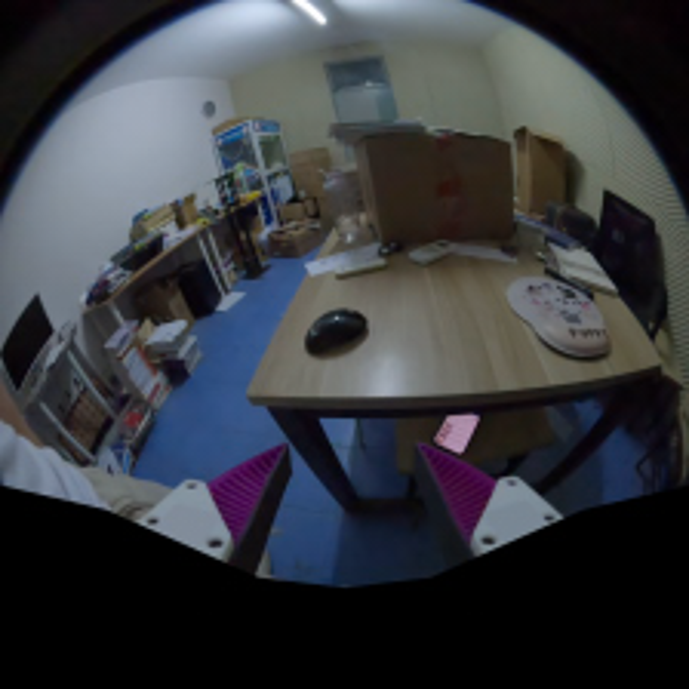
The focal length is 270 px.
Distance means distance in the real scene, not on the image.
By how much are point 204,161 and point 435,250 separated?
351.2 centimetres

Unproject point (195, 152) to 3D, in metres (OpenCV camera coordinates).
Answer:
(-1.888, -2.414, 2.299)

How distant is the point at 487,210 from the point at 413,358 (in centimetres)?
55.1

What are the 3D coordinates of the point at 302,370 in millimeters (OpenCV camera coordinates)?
(-61, 39, 389)

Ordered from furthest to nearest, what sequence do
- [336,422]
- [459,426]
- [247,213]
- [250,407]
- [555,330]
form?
[247,213] > [250,407] > [336,422] > [459,426] > [555,330]

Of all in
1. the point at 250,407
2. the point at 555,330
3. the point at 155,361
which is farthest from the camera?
the point at 155,361

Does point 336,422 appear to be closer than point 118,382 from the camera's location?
Yes

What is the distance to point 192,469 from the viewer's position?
3.404ft

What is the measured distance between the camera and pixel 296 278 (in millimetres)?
2401

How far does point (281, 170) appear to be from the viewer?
3.100 metres

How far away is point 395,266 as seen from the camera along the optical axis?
1.973 ft

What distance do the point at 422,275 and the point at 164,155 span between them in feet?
10.415

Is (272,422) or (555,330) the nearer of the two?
(555,330)

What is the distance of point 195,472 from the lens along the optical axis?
1.024 meters

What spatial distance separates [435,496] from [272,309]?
2.063 m

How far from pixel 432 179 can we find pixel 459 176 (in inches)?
3.13

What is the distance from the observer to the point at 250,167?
2786 millimetres

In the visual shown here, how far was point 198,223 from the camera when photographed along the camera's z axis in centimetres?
205.8

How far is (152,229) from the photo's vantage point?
1729 mm

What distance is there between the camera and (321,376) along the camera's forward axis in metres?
0.373

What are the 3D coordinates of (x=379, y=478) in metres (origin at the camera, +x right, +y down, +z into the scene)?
(0.128, 0.496, 0.901)

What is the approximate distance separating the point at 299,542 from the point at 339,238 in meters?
1.058

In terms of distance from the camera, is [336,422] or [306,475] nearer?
[306,475]
